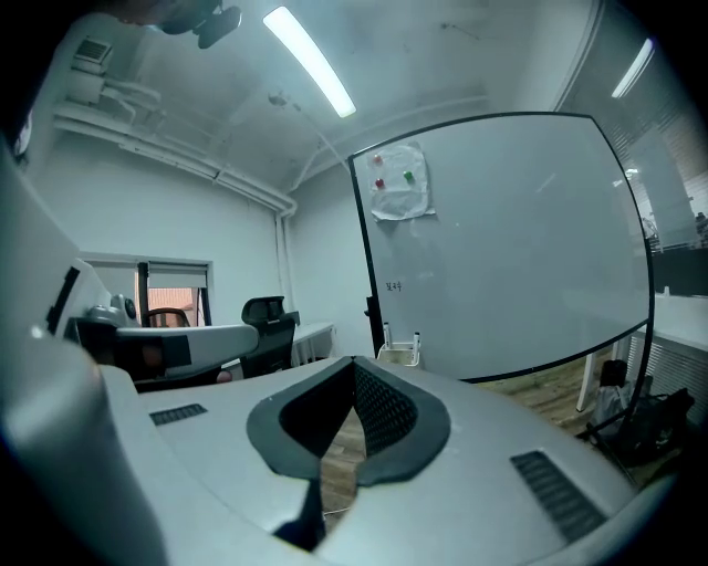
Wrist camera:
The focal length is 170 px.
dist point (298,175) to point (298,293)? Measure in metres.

2.069

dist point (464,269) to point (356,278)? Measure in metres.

2.043

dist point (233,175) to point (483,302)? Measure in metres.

2.715

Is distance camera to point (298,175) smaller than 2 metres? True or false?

false

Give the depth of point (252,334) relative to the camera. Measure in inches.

4.7

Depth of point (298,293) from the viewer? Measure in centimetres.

282.4

